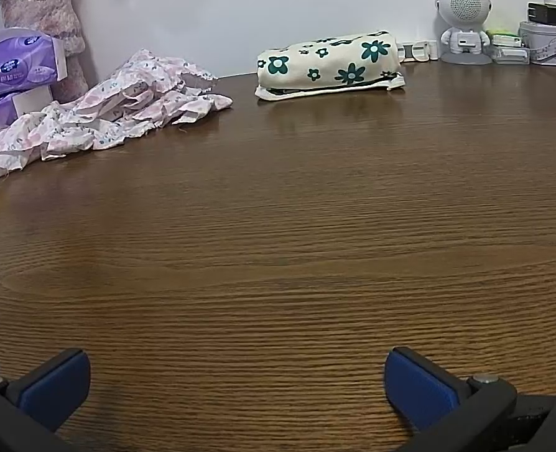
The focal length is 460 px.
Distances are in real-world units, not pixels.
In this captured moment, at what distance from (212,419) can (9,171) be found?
434mm

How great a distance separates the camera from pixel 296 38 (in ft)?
2.392

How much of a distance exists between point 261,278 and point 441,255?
0.300ft

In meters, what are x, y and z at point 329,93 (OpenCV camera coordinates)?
(0.064, -0.159, 0.544)

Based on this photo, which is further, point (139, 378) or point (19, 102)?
point (19, 102)

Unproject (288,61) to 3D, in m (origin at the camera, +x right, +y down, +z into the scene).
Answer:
(0.015, -0.194, 0.527)

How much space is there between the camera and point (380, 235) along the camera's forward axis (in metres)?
0.249

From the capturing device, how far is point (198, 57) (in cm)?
75.9

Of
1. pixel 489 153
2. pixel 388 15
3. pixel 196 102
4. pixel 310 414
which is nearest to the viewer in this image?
pixel 310 414

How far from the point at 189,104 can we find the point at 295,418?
0.409 meters

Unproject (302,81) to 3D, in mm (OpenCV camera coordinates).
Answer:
(31, -170, 533)

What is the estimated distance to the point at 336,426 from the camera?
0.146 meters

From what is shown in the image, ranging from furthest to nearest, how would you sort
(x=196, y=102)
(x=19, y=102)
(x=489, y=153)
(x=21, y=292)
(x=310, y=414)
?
(x=19, y=102), (x=196, y=102), (x=489, y=153), (x=21, y=292), (x=310, y=414)

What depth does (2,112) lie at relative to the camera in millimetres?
565

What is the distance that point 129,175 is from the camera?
0.387 metres

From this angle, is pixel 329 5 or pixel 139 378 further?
pixel 329 5

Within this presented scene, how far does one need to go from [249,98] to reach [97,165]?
0.741 feet

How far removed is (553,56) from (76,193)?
0.700m

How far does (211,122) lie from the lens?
0.495 m

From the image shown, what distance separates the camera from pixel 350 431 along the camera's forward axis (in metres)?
0.143

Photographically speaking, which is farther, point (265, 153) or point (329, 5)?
point (329, 5)

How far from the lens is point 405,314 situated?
0.627 feet

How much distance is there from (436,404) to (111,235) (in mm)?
242
